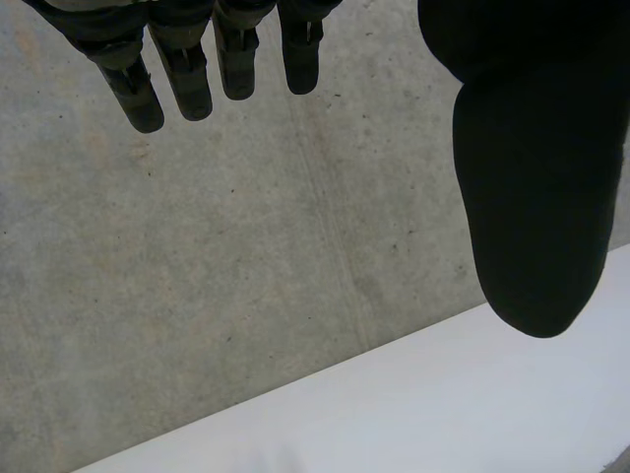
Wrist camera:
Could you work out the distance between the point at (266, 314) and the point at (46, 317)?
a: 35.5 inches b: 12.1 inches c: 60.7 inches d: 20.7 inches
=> b
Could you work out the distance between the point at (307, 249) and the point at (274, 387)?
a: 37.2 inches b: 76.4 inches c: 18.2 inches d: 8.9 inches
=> d
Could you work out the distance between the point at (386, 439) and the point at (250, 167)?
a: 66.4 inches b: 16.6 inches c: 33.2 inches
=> b
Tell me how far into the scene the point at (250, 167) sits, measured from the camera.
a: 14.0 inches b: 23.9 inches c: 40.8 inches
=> b
